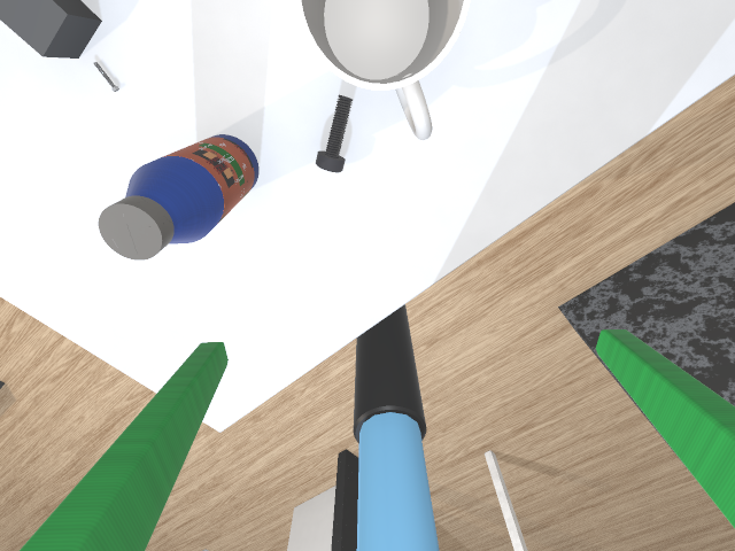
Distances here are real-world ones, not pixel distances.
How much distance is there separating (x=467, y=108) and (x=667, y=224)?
4.328 feet

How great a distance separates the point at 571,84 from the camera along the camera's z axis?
0.278 m

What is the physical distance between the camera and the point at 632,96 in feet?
0.926

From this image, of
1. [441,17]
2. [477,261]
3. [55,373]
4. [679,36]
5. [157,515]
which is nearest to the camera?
[157,515]

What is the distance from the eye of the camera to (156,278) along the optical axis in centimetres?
35.9

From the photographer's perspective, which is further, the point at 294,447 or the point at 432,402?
the point at 294,447

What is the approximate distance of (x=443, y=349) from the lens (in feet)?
4.863

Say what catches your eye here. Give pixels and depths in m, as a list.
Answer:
- mug (385, 45): 0.262 m
- block (51, 25): 0.230 m
- bottle (179, 196): 0.198 m
- bolt (335, 138): 0.281 m

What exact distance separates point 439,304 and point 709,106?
3.233ft

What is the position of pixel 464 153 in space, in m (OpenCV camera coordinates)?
(0.081, -0.102, 0.302)

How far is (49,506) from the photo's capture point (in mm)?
2024

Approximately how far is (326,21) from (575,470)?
2.294m

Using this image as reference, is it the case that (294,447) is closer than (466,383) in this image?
No

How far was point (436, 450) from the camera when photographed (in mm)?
1797

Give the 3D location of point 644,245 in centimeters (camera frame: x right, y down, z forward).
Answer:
(96.0, -10.5, 125.7)

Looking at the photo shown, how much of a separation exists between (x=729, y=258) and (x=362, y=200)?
51.38 inches

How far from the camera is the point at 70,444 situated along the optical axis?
1765 mm

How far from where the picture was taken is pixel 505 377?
1.558 m
